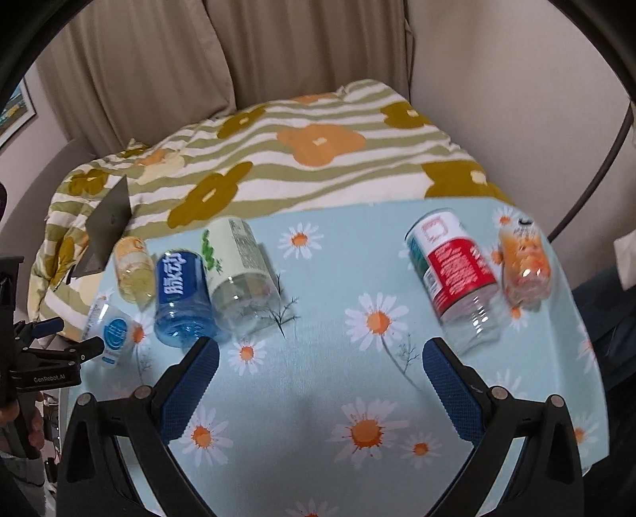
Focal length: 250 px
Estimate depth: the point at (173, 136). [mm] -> 1003mm or so.
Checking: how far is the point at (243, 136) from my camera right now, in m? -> The depth is 0.821m.
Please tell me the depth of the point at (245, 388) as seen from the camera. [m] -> About 0.202m.
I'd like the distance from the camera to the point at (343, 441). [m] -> Roughly 0.168m.
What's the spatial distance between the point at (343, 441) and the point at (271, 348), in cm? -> About 10.9cm apart.
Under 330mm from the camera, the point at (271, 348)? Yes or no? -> yes
